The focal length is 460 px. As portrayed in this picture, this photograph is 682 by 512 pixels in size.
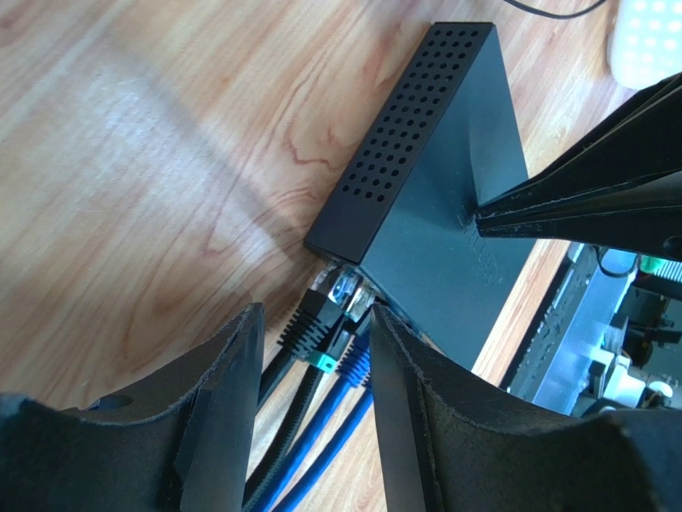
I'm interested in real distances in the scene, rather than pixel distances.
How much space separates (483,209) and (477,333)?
3.37 inches

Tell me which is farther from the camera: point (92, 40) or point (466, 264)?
point (466, 264)

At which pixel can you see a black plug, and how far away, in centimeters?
[310,328], 15.0 centimeters

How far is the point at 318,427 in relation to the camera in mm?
170

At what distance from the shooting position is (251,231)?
140 mm

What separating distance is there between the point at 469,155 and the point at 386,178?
0.148ft

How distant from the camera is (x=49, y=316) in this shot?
100 millimetres

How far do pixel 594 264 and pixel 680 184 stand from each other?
491mm

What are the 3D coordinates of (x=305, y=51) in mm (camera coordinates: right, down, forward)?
(-10, -59, 134)

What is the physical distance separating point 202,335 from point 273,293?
29 millimetres

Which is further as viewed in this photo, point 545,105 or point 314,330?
point 545,105

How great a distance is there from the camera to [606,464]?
0.033 m

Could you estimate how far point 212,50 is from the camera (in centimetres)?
11.1

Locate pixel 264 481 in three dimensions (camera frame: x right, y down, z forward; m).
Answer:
(-0.025, 0.074, 0.148)

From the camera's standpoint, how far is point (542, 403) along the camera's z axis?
62.8cm

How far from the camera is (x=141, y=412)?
0.065 meters

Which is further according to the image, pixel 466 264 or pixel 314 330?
pixel 466 264

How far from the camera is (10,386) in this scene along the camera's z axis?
0.098 metres
